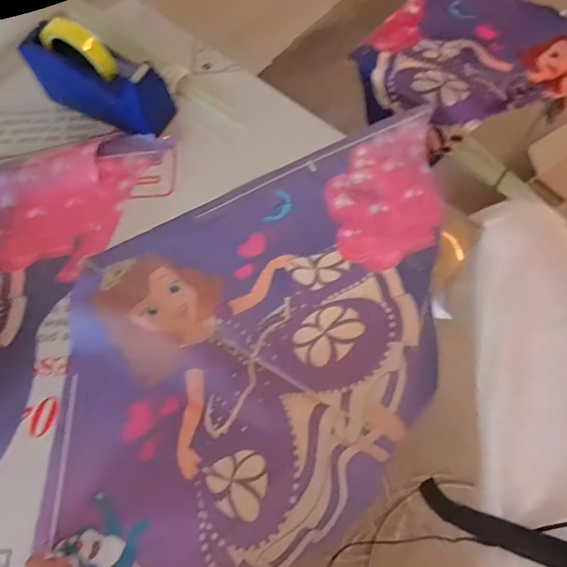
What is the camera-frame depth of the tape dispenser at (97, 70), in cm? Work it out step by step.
Opposite edges: (23, 39), (169, 123)
Real span across the line of sight ≈ 23.7 cm
Span in pixels = sqrt((169 - 23)^2 + (123 - 39)^2) = 168 px
Focal length ≈ 430 px
Distance from the camera = focal length * real span / span in pixels = 430 * 23.7 / 168 = 60.7 cm
